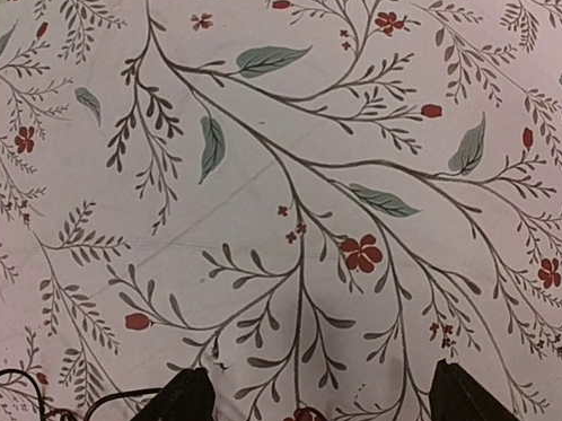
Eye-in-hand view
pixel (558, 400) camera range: 5.3 in
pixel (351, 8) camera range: 6.3 in
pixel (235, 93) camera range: 6.1 in
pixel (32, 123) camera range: 6.2 in
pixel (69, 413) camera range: 5.5 in
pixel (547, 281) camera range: 5.6 in
